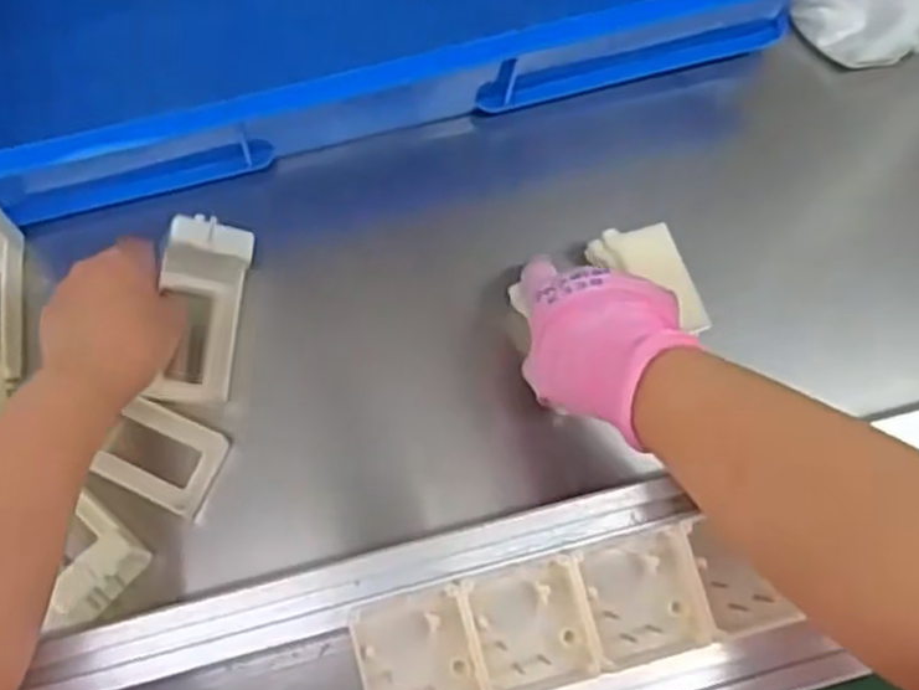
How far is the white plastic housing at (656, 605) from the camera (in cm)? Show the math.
Edges: (630, 535), (662, 657)
Real size ≈ 5.6 cm
Apparent size = √((662 − 630)² + (657 − 535)²) = 126 px
Focal length ≈ 920 px
Depth = focal length × real size ÷ apparent size = 920 × 5.6 ÷ 126 = 40.9 cm
